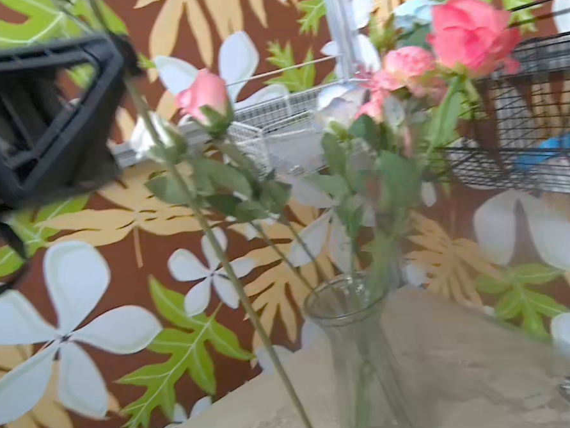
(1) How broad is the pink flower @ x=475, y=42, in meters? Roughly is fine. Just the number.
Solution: 0.07
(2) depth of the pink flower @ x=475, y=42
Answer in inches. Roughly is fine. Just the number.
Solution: 13
